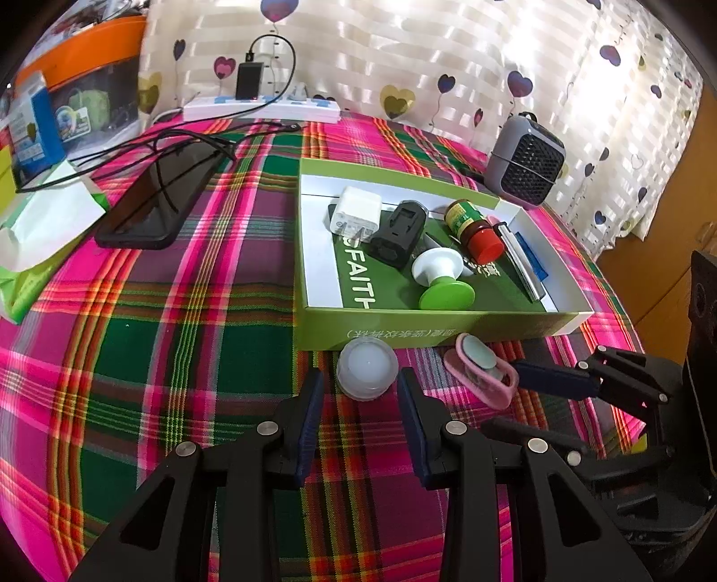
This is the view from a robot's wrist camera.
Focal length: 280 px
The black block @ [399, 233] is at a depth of 18 cm.
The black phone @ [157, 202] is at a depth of 16 cm.
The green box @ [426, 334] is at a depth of 14 cm.
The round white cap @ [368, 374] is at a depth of 12 cm.
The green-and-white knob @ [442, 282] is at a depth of 14 cm.
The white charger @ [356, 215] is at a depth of 18 cm.
